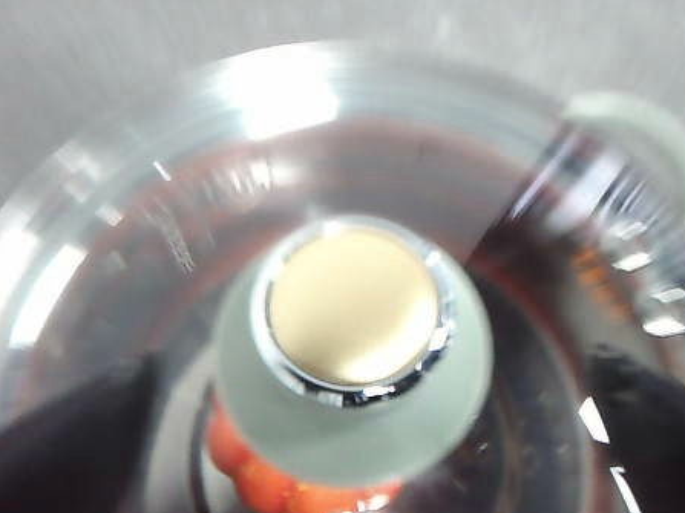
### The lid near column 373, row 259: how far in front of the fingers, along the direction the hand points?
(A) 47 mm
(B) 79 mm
A

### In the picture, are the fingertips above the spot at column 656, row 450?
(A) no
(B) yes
B

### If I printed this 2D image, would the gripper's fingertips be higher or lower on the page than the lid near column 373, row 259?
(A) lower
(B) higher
A

